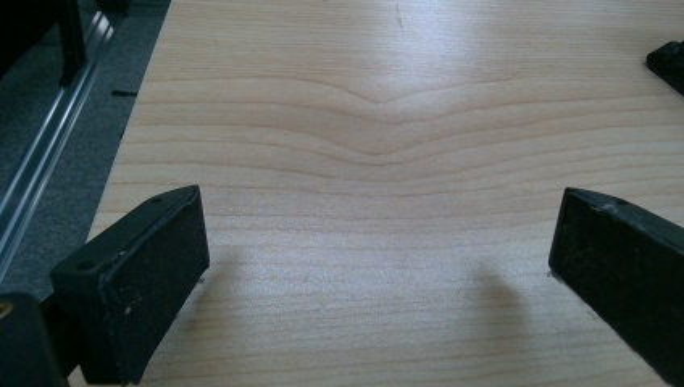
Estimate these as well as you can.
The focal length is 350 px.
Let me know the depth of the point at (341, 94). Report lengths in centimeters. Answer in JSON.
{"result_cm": 13.6}
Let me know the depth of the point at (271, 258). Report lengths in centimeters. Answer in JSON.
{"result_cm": 10.3}
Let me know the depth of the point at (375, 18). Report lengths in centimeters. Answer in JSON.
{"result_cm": 16.0}
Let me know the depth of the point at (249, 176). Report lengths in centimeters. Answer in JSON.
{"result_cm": 11.6}
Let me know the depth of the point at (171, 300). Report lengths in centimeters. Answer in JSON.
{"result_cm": 7.4}
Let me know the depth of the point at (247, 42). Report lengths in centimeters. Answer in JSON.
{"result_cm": 14.8}
